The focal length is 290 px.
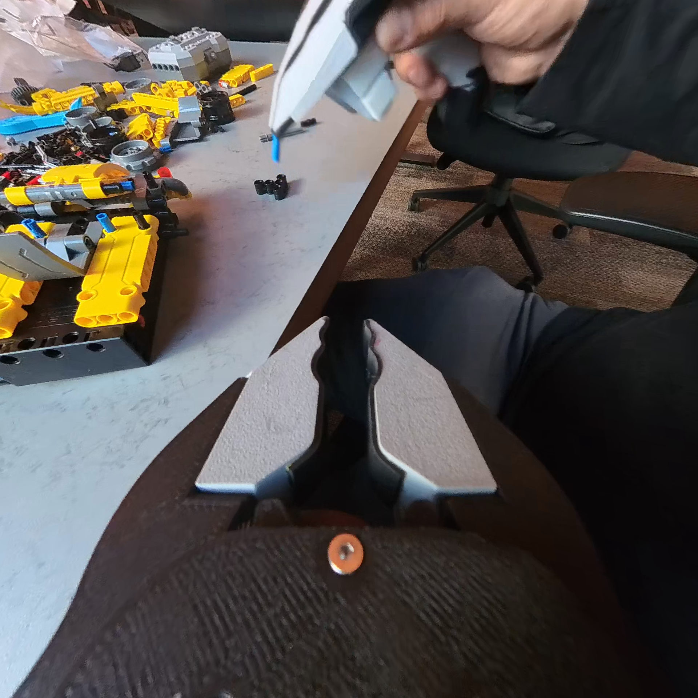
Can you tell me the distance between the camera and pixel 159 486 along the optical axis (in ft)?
0.209

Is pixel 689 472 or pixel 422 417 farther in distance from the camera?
pixel 689 472

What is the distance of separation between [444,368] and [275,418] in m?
0.202

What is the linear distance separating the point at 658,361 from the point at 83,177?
30.9cm

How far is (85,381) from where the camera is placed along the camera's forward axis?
0.470 ft

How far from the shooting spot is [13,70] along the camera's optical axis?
1.170 feet

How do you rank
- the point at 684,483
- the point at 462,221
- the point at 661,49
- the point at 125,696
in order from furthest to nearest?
the point at 462,221 → the point at 661,49 → the point at 684,483 → the point at 125,696

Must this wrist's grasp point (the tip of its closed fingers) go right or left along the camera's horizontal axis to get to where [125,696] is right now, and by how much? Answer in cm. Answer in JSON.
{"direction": "left", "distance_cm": 2.8}

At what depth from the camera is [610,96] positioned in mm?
193

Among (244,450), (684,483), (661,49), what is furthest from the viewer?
(661,49)

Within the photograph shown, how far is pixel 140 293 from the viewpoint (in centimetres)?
13.5

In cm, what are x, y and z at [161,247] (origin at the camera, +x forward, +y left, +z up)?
(18.5, 11.8, 6.4)

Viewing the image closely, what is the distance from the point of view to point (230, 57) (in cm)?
39.7

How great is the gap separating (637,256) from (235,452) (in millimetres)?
1597

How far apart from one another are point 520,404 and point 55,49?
0.674 metres

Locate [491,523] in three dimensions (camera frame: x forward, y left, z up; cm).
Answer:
(5.8, -2.8, -3.4)

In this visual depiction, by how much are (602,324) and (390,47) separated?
8.91 inches

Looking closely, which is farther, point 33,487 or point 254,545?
point 33,487

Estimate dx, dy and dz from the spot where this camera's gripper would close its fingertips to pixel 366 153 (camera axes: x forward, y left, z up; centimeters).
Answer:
(10.7, -1.6, 15.8)

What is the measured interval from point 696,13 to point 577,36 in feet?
0.183

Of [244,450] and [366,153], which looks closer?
[244,450]

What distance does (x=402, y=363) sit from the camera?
3.98 inches

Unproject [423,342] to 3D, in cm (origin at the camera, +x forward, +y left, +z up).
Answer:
(27.6, -7.0, 0.6)

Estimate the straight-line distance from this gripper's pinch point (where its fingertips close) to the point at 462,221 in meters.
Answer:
1.082

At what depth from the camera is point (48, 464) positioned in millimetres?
122

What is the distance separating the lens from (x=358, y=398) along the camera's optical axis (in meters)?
0.281

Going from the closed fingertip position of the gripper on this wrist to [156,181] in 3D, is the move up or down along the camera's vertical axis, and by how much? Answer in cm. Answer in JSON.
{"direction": "up", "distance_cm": 8.9}
